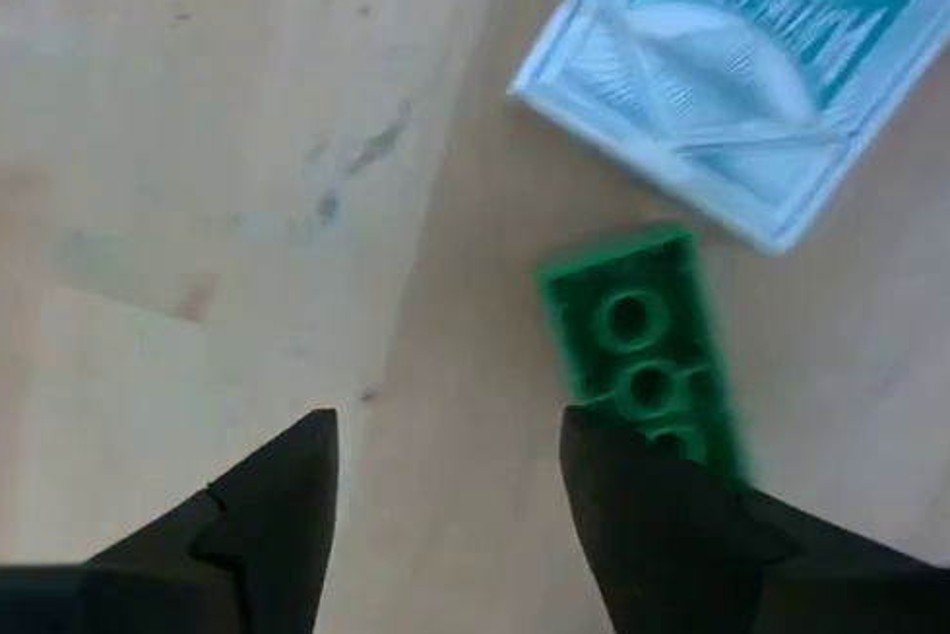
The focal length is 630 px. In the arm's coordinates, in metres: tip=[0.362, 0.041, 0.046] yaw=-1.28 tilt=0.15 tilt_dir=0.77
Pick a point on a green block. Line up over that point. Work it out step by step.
Green block: at (648, 357)
Where the gripper would land: (441, 349)
Gap right in the image ≈ 0.044 m
Gap up in the image ≈ 0.005 m
Image right, in the arm's axes = (cos(yaw), sin(yaw)) = (cos(-1.28), sin(-1.28)) = (0.287, -0.958)
Image up, in the arm's axes = (-sin(yaw), cos(yaw)) = (0.958, 0.287)
Move = gap right × image right + gap up × image up = 0.044 × (0.287, -0.958) + 0.005 × (0.958, 0.287) = (0.017, -0.041) m
Target = tip + move = (0.362, 0.041) + (0.017, -0.041) = (0.379, 0.000) m
Length of the move = √(0.017² + (-0.041)²) = 0.044 m
Lined up already (within 0.02 m)? 0.044 ≥ 0.02, so no
